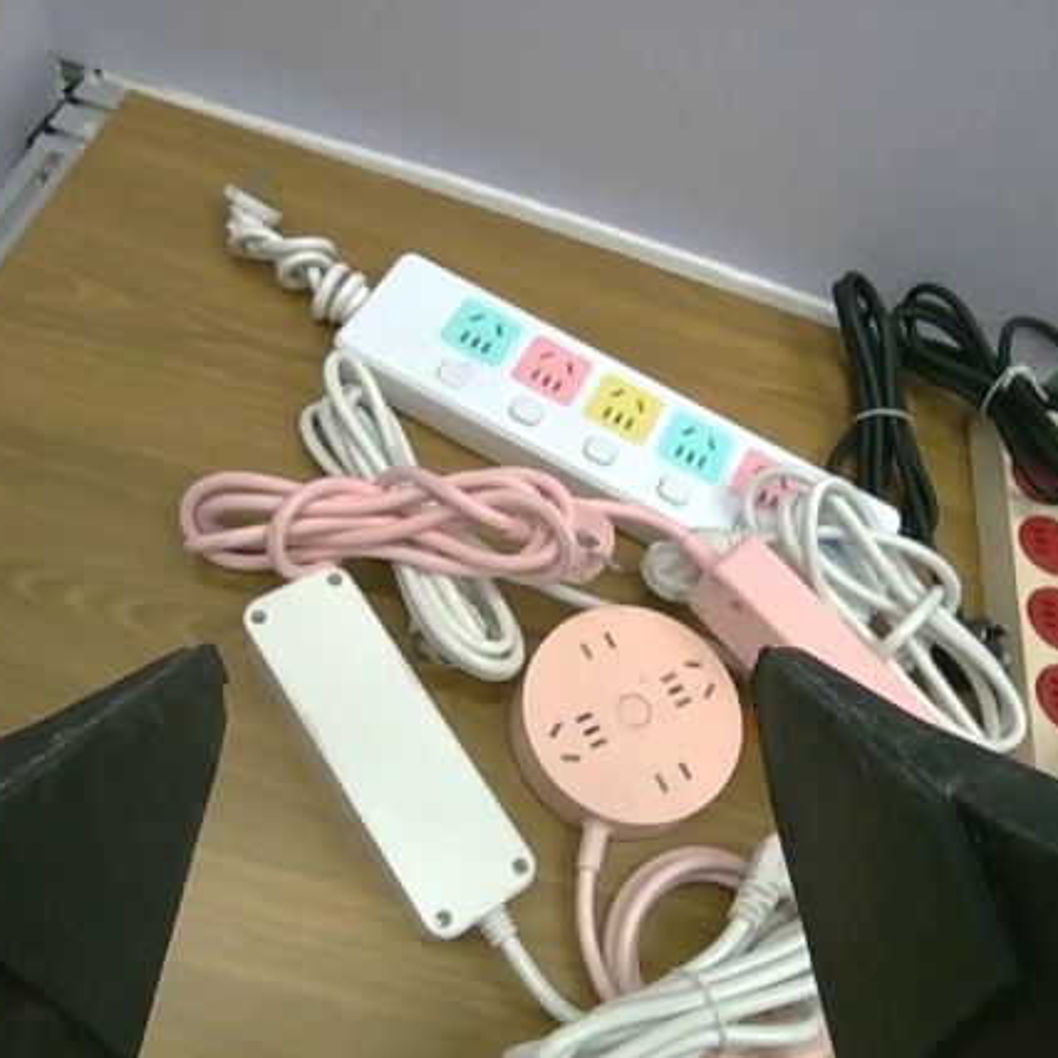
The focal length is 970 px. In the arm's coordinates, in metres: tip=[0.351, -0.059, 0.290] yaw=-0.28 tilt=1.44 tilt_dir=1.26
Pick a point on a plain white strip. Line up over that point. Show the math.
Plain white strip: pixel (387, 751)
Spot straight below the gripper: (363, 955)
Offset right in the picture ~ 0.001 m
Offset up in the picture ~ 0.071 m
Picture right, in the arm's axes = (cos(yaw), sin(yaw)) = (cos(-0.28), sin(-0.28)) = (0.961, -0.276)
Picture up, in the arm's axes = (-sin(yaw), cos(yaw)) = (0.276, 0.961)
Move = offset right * picture right + offset up * picture up = 0.001 * (0.961, -0.276) + 0.071 * (0.276, 0.961) = (0.021, 0.068) m
New position = tip + move = (0.351, -0.059) + (0.021, 0.068) = (0.372, 0.009) m
Distance to move = sqrt(0.021**2 + 0.068**2) = 0.071 m
Already lined up (within 0.02 m)? 0.071 >= 0.02, so no
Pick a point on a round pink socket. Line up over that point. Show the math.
Round pink socket: pixel (628, 722)
Spot straight below the gripper: (363, 955)
Offset right in the picture ~ 0.103 m
Offset up in the picture ~ 0.092 m
Picture right, in the arm's axes = (cos(yaw), sin(yaw)) = (cos(-0.28), sin(-0.28)) = (0.961, -0.276)
Picture up, in the arm's axes = (-sin(yaw), cos(yaw)) = (0.276, 0.961)
Move = offset right * picture right + offset up * picture up = 0.103 * (0.961, -0.276) + 0.092 * (0.276, 0.961) = (0.124, 0.060) m
New position = tip + move = (0.351, -0.059) + (0.124, 0.060) = (0.475, 0.001) m
Distance to move = sqrt(0.124**2 + 0.060**2) = 0.138 m
Already lined up (within 0.02 m)? 0.138 >= 0.02, so no
